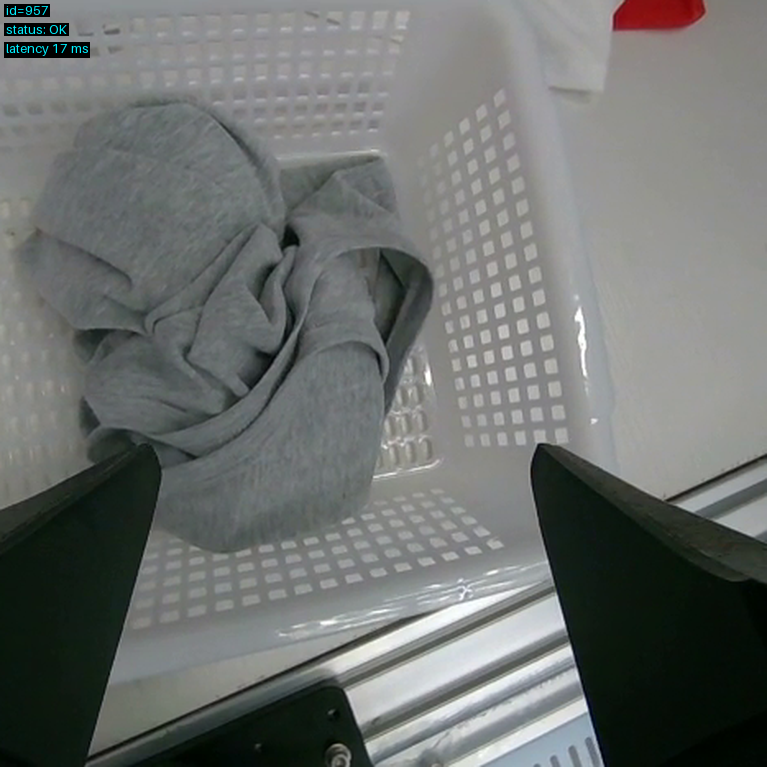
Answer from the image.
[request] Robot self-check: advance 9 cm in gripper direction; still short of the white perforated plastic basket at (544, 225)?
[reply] yes
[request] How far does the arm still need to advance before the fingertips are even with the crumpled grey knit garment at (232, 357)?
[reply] Approx. 8.6 cm.
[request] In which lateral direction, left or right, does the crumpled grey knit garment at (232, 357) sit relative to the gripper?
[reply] Left, that's it.
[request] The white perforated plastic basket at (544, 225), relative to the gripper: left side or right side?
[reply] Right, that's it.
